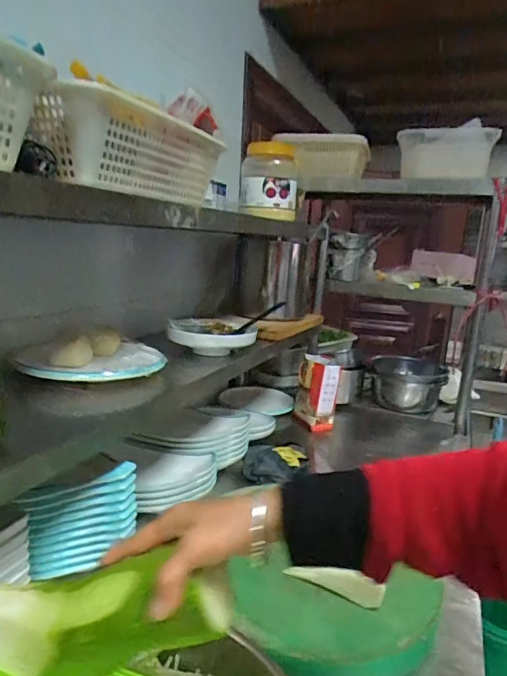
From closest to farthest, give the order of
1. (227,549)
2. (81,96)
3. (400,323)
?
(227,549)
(81,96)
(400,323)

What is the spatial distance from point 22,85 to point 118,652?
0.526 metres

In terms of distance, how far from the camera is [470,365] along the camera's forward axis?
1.466m

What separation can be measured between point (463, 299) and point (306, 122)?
1243mm

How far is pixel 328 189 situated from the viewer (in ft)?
4.964

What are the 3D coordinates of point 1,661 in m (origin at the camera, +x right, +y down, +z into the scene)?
(-0.210, 0.270, 0.393)

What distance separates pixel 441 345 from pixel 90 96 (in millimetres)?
2401

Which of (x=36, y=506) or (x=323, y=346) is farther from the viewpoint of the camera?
(x=323, y=346)

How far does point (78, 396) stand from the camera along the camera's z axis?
0.729 meters

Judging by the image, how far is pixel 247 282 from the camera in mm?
1399

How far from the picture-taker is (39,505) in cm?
70.5

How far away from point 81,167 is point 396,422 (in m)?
1.181

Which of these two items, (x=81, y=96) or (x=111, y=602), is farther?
(x=81, y=96)

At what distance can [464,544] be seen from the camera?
1.122 feet

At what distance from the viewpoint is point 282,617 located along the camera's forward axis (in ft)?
2.029

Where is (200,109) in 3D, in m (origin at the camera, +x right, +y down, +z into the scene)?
(-0.081, -0.348, 0.717)

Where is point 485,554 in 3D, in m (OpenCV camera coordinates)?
(0.167, 0.156, 0.338)

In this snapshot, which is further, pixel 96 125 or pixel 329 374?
pixel 329 374

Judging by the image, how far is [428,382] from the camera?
1.490 metres

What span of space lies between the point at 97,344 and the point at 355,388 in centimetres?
101.1

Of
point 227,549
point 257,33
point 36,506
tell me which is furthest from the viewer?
point 257,33

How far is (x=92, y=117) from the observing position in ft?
1.877

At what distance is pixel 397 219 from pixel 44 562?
7.251 ft
